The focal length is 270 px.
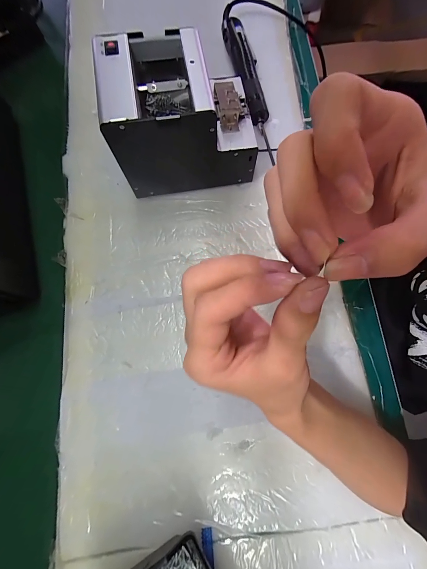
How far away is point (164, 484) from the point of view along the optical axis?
335 millimetres

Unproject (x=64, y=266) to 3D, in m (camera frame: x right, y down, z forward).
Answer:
(-0.217, -0.028, 0.414)

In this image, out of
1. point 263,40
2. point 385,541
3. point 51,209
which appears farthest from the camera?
point 263,40

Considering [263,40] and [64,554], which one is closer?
[64,554]

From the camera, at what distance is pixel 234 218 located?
16.14 inches

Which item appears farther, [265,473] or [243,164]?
[243,164]

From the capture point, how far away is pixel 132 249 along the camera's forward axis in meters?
0.406

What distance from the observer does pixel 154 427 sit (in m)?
0.351

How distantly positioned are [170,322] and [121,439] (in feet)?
0.499

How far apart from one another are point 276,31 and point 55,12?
0.443m

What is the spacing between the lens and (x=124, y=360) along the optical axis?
1.218 ft

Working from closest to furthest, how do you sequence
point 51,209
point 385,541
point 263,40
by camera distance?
point 385,541 < point 51,209 < point 263,40

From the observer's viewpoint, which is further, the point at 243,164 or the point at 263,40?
the point at 263,40

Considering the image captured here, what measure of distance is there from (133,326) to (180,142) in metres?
0.244

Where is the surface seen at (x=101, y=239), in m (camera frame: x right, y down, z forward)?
(-0.163, -0.067, 0.411)

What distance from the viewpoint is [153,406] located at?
35.8cm

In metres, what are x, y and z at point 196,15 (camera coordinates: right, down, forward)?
(-0.039, -0.651, 0.642)

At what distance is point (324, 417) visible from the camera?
0.201 m

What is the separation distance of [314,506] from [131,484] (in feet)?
0.716

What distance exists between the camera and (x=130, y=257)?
403 millimetres

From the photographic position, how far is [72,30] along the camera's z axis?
52.5 centimetres

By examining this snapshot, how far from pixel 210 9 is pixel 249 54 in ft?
1.063

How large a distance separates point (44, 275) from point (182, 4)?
2.270 ft
